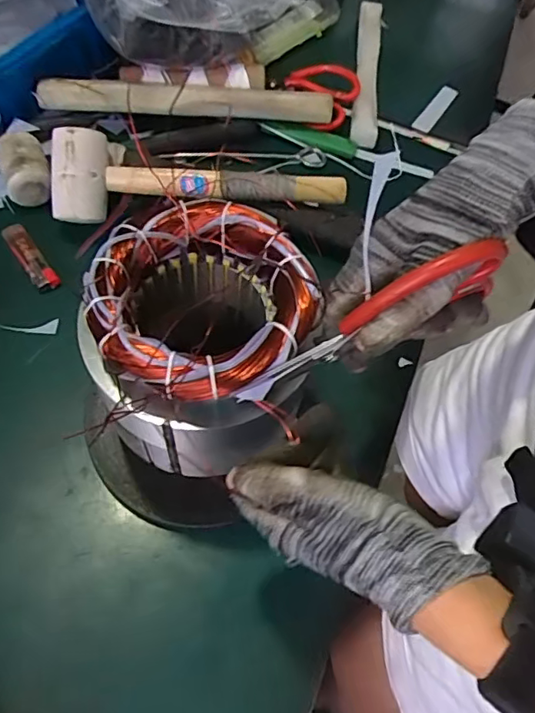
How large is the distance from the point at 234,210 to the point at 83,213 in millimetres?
248

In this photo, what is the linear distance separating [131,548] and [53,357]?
0.612 ft

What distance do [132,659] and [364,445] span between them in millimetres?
249

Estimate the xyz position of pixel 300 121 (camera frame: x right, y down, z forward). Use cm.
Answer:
(4.0, -27.8, 64.0)

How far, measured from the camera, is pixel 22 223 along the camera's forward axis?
56.5 cm

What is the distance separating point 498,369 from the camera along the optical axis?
0.464 metres

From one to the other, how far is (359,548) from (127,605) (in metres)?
0.236

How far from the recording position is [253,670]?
404 millimetres

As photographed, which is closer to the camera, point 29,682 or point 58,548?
point 29,682

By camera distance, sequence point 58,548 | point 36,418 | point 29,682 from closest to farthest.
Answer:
point 29,682 → point 58,548 → point 36,418

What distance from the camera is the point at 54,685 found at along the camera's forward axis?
38.2cm

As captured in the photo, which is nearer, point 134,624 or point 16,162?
point 134,624

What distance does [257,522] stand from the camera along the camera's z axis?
295 mm

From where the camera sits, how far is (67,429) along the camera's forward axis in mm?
463

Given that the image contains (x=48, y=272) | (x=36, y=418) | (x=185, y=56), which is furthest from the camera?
(x=185, y=56)

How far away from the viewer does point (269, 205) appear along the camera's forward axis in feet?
1.833

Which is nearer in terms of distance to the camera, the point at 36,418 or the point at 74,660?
the point at 74,660

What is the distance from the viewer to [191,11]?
52.2 centimetres

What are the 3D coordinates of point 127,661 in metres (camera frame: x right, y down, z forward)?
(-0.101, 0.221, 0.398)

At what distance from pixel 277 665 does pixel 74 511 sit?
19.4 centimetres

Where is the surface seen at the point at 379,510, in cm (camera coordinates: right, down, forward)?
(5.2, 7.2, 25.7)

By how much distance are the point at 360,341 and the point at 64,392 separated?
30.8cm

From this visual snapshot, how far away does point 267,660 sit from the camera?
1.334 feet
